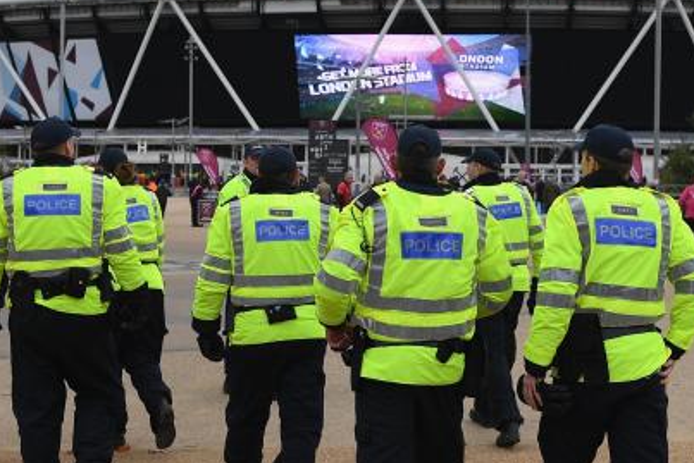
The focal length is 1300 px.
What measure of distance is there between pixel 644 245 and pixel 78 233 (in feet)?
8.87

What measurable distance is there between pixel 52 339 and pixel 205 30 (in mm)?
56513

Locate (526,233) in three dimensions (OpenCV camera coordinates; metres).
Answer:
(1.18, 0.01, 8.55)

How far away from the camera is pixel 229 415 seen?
636 centimetres

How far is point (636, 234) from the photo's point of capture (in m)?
4.90

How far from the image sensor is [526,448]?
7962mm

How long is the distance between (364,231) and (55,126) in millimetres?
1866

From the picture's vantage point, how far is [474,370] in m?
5.25

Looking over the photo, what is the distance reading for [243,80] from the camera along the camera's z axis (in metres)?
62.7

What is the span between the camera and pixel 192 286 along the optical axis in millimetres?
18206

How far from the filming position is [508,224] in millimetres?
8518

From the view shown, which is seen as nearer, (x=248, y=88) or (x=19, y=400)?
(x=19, y=400)

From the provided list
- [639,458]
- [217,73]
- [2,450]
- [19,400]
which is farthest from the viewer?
[217,73]

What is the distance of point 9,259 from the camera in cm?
625

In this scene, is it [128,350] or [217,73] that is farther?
[217,73]

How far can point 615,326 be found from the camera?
4.87 metres

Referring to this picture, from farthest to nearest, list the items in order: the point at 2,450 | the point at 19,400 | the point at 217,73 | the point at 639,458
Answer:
the point at 217,73, the point at 2,450, the point at 19,400, the point at 639,458

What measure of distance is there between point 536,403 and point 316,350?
1672 millimetres

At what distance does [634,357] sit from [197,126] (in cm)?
6048

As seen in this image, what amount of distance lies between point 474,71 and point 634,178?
5513 cm

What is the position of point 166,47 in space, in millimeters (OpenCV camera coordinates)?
(-8635, -8846, 62638)

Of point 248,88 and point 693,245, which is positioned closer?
point 693,245

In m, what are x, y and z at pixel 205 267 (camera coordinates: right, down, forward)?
(-0.66, 0.17, 6.25)
